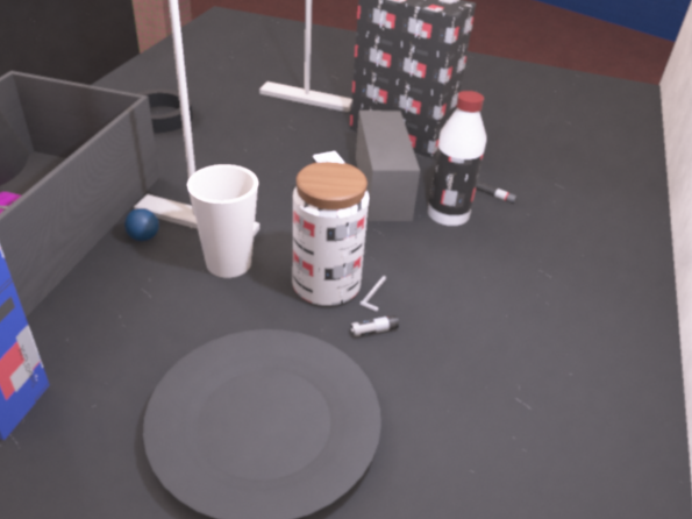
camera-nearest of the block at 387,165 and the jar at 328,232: jar
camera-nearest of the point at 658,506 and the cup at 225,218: point at 658,506
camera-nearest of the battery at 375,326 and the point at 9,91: battery at 375,326
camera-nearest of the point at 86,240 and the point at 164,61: point at 86,240
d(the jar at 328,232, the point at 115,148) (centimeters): 30.8
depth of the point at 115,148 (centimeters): 78.2
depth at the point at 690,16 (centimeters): 113.0
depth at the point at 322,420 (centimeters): 60.0
